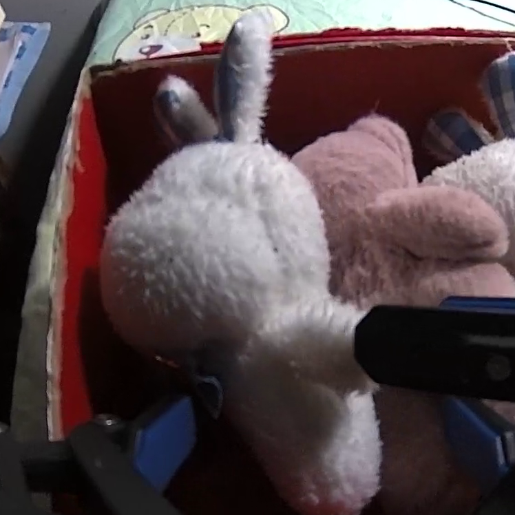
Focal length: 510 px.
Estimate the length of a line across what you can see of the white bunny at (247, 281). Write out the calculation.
Actual size ≈ 6.5 cm
Opposite edges: (113, 323), (328, 257)
Apparent size = √((328 - 113)² + (323 - 257)²) = 225 px
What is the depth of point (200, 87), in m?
0.198
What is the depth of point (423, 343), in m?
0.100
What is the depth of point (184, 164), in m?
0.144
